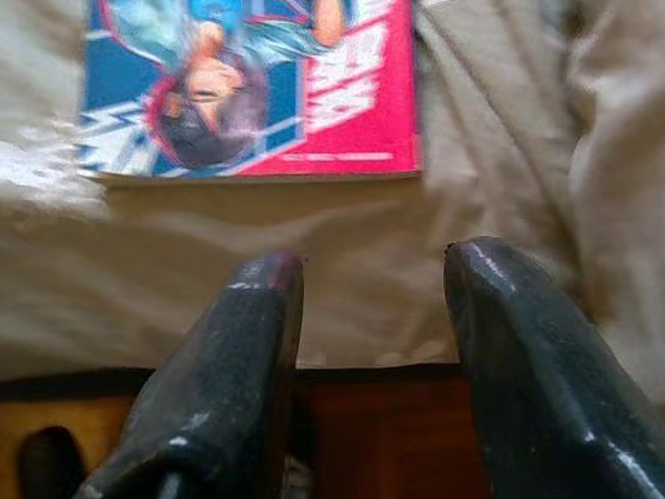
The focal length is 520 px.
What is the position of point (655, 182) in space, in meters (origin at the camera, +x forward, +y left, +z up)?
(0.186, -0.120, 0.025)

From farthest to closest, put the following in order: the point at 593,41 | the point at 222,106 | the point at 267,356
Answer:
the point at 222,106, the point at 593,41, the point at 267,356

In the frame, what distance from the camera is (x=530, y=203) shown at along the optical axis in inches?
9.40

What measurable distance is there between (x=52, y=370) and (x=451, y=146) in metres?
0.25

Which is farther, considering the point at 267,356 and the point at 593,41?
the point at 593,41

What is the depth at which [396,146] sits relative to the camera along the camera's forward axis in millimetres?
228

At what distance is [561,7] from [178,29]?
17.6 cm

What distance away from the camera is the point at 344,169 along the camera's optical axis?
22.8 centimetres

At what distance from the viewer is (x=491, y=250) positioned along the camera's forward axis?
0.09m

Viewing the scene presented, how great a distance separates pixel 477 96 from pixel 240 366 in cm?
20.8

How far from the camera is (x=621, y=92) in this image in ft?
0.62

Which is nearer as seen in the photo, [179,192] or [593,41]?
[593,41]

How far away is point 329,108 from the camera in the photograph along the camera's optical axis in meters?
0.23

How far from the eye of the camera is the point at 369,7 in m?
0.24

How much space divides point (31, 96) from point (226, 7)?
0.10 metres

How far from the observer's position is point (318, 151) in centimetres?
22.9

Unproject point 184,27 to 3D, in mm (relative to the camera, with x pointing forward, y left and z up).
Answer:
(237, 68, 103)

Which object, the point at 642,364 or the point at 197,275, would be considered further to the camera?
the point at 197,275

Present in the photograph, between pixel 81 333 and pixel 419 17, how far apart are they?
232mm

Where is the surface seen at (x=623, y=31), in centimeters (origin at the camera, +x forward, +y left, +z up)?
(18.5, -10.8, 8.1)

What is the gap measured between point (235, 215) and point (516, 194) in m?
0.13

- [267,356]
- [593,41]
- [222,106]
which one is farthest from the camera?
[222,106]

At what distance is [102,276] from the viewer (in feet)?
0.83
